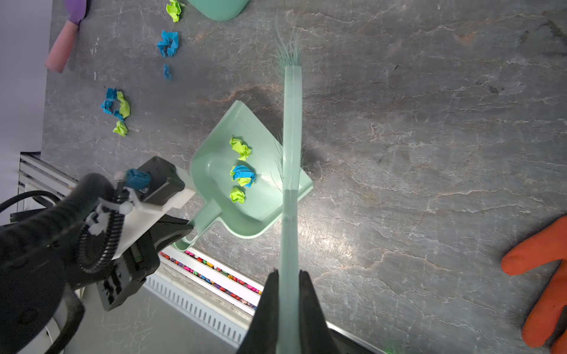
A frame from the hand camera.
Weighing point x=198, y=291 against point x=512, y=73 for camera distance, the nearer is point x=512, y=73.
The range from the camera to point x=140, y=338 is 435 millimetres.
From the camera's viewpoint, the closer of point x=180, y=17 and point x=102, y=288 is point x=102, y=288.
The distance between the lens and point x=312, y=107 is 293 millimetres.
From where the picture was taken, point x=77, y=145 is about 457 millimetres away.
